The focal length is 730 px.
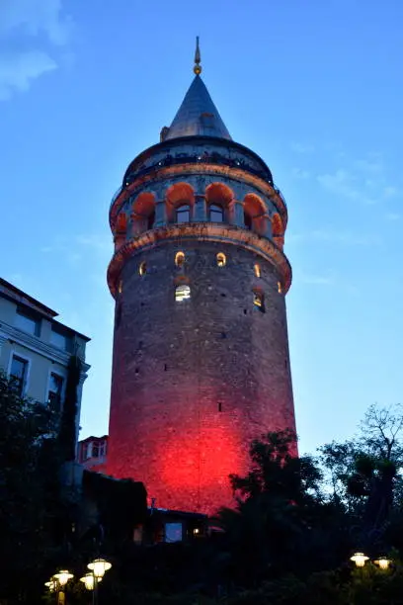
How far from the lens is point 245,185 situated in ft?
134

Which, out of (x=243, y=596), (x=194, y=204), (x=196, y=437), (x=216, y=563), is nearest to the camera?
(x=243, y=596)

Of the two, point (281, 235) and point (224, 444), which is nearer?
point (224, 444)

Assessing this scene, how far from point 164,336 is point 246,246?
6.99m

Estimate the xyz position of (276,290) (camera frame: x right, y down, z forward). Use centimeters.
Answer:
(408, -68, 3991)

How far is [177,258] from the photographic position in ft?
125

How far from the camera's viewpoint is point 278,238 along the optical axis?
4322cm

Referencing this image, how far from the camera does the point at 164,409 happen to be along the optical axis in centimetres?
3391

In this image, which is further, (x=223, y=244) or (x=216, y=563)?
(x=223, y=244)

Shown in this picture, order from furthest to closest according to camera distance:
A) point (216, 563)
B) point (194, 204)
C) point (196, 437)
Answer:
point (194, 204), point (196, 437), point (216, 563)

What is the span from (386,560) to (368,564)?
53cm

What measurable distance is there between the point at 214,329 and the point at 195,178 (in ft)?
29.8

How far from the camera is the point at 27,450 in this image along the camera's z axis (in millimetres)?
16844

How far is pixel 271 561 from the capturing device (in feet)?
76.2

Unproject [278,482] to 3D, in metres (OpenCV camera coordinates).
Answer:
(2.93, 6.90, 27.92)

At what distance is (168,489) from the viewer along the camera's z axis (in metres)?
32.2

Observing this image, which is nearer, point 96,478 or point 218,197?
point 96,478

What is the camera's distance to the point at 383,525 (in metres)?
23.5

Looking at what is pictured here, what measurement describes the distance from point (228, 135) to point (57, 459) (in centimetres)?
2746

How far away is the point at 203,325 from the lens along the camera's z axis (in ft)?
117

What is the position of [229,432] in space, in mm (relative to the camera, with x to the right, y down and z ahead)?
(1285, 5930, 33312)

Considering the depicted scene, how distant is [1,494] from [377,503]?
46.3 feet

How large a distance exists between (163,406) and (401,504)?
445 inches
